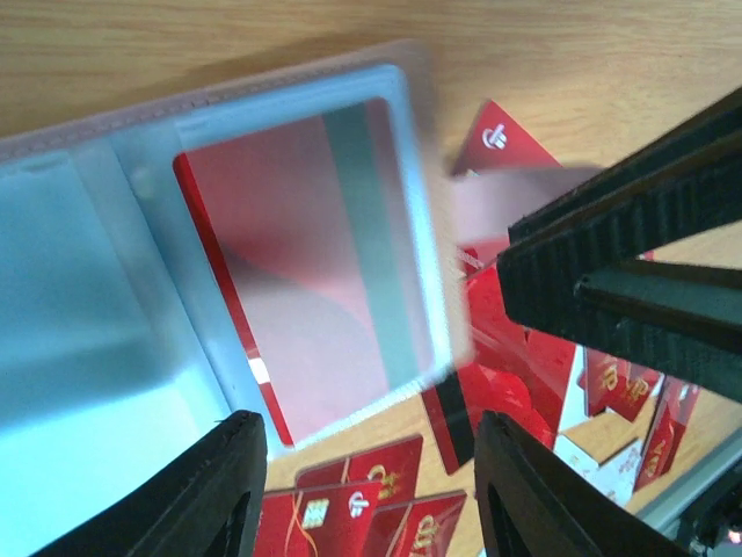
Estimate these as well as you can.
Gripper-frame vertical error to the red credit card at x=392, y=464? Move 6.9 centimetres down.
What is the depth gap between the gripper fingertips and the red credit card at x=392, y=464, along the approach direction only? About 5.3 centimetres, forward only.
